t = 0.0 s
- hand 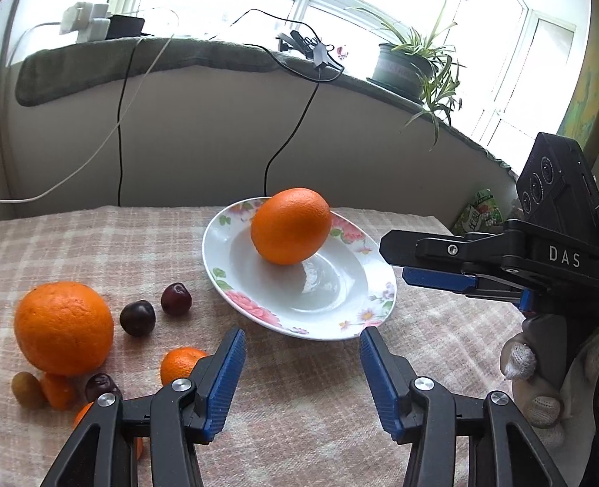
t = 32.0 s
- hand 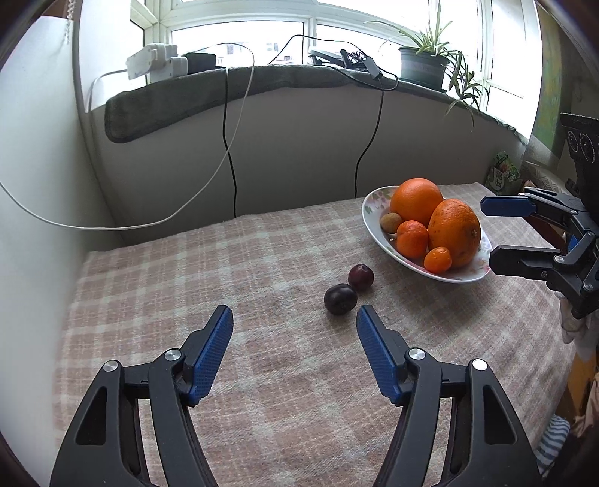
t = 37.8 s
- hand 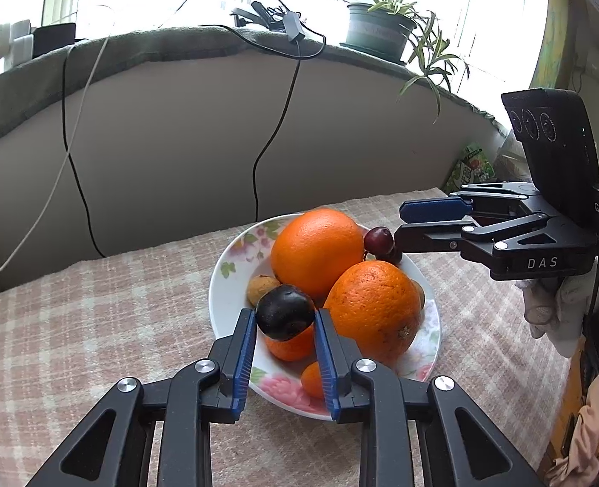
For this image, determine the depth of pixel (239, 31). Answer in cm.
22.9
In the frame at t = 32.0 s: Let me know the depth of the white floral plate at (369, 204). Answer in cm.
26.4
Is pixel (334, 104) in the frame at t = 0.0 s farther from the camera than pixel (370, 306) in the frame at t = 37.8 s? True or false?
True.
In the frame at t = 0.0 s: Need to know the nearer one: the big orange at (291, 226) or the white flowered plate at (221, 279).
white flowered plate
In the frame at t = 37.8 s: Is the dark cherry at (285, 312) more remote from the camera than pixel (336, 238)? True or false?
False.
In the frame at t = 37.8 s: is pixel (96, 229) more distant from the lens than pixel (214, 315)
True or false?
True.
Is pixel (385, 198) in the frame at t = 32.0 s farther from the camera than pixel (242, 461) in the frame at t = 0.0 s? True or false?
True.
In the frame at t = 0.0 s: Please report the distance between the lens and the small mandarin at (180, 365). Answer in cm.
12.8
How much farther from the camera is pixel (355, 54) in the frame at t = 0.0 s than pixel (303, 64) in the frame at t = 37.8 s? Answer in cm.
72.0
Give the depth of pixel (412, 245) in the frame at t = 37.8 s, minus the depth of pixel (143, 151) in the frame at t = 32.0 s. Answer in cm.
-13.5
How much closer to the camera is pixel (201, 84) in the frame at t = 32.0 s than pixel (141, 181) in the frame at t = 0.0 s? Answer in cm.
9.3
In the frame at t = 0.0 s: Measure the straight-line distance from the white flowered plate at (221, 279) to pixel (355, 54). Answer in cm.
128.3
